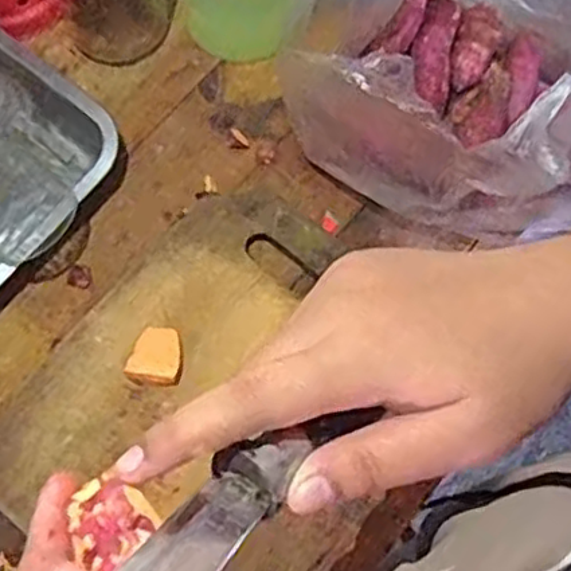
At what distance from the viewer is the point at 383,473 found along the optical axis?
0.25 m

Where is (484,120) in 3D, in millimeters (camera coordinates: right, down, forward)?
(147, -123, 602)

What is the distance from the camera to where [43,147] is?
579mm

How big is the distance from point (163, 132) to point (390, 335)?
1.441 ft

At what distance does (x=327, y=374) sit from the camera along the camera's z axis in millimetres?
246

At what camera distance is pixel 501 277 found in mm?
274

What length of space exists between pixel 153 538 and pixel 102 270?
15.57 inches

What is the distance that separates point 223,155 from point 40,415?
0.804 feet

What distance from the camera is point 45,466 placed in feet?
1.80

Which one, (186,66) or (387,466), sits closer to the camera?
(387,466)

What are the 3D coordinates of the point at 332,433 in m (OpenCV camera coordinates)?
(0.015, 0.047, 0.260)

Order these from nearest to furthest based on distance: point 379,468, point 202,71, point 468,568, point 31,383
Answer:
point 379,468
point 468,568
point 31,383
point 202,71

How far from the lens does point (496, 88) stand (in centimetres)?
61.1

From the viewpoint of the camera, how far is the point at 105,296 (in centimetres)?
60.0

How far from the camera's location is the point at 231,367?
578mm

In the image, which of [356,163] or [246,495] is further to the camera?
[356,163]

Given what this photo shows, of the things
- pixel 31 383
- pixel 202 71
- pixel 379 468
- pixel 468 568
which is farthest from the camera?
pixel 202 71

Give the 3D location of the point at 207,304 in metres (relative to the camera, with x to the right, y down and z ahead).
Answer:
(-0.057, 0.014, 0.590)

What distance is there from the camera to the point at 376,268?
27.7 cm

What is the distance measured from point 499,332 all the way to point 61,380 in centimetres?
39.2

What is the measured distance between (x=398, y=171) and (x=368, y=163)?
0.02 meters

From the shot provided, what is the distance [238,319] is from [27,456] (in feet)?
0.57

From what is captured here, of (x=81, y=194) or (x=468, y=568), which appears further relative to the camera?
(x=81, y=194)
